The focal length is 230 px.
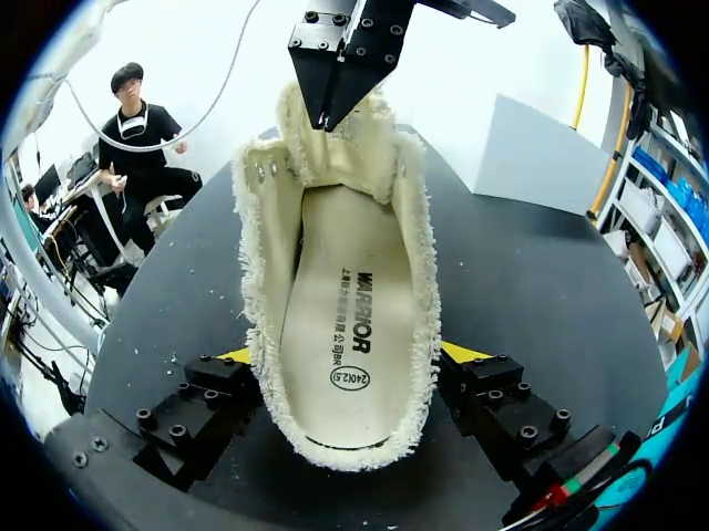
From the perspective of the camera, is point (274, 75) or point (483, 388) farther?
point (274, 75)

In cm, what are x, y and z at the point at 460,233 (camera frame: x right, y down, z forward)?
(9.9, -2.8, 20.7)

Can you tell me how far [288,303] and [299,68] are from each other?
110mm

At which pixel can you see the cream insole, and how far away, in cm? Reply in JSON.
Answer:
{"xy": [345, 321], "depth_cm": 11.2}

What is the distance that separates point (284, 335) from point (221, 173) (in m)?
0.329

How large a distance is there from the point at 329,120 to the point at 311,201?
7.7 centimetres

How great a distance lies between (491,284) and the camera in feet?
0.535

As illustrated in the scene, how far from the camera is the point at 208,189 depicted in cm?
27.0

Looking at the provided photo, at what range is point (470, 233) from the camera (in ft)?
0.679

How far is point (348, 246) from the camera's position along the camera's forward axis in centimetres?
13.7

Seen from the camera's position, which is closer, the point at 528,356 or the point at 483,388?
the point at 483,388

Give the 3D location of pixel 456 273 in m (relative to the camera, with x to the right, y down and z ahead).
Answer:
(0.079, 0.008, 0.171)

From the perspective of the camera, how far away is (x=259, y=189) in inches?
3.85

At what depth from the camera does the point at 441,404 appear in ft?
0.343

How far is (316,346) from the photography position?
0.331 ft

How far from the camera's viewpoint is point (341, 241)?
13.8cm

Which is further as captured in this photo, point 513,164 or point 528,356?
point 513,164

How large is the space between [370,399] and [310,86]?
127mm
